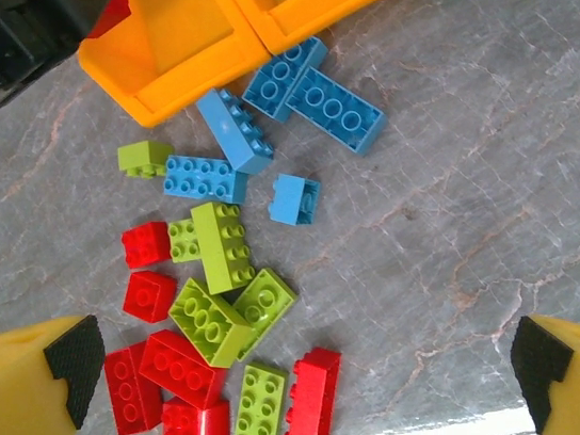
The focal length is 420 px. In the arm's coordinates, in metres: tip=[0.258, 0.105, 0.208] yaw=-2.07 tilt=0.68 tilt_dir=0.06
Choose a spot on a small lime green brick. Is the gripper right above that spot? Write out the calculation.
Small lime green brick: pixel (143, 160)
Spot straight below the gripper: (424, 261)
Offset right in the picture ≈ -0.207 m
Offset up in the picture ≈ 0.074 m
Picture right, in the arm's axes = (cos(yaw), sin(yaw)) = (cos(-2.07), sin(-2.07)) = (-0.479, -0.878)
Picture up, in the arm's axes = (-sin(yaw), cos(yaw)) = (0.878, -0.479)
Move = offset right × picture right + offset up × picture up = -0.207 × (-0.479, -0.878) + 0.074 × (0.878, -0.479) = (0.164, 0.146) m
Goal = tip + move = (0.258, 0.105) + (0.164, 0.146) = (0.422, 0.251) m
Length of the move = √(0.164² + 0.146²) = 0.220 m
Lined up (within 0.02 m)? 0.220 ≥ 0.02, so no
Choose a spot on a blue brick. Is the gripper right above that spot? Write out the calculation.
Blue brick: pixel (240, 139)
Spot straight below the gripper: (424, 261)
Offset right in the picture ≈ -0.119 m
Offset up in the picture ≈ 0.084 m
Picture right, in the arm's axes = (cos(yaw), sin(yaw)) = (cos(-2.07), sin(-2.07)) = (-0.479, -0.878)
Picture up, in the arm's axes = (-sin(yaw), cos(yaw)) = (0.878, -0.479)
Move = offset right × picture right + offset up × picture up = -0.119 × (-0.479, -0.878) + 0.084 × (0.878, -0.479) = (0.131, 0.064) m
Goal = tip + move = (0.258, 0.105) + (0.131, 0.064) = (0.389, 0.169) m
Length of the move = √(0.131² + 0.064²) = 0.146 m
Lined up (within 0.02 m)? 0.146 ≥ 0.02, so no
